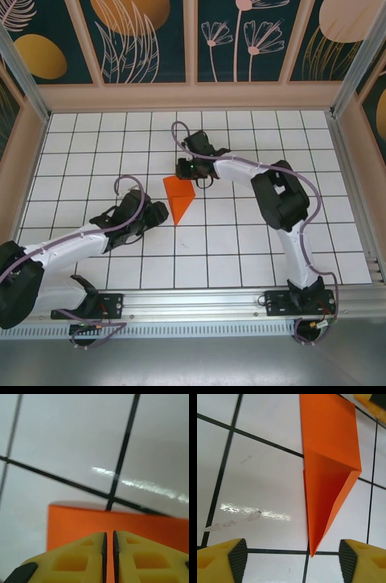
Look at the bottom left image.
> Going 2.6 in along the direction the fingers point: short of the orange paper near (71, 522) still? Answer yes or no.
no
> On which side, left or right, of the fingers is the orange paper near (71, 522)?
From what I can see, left.
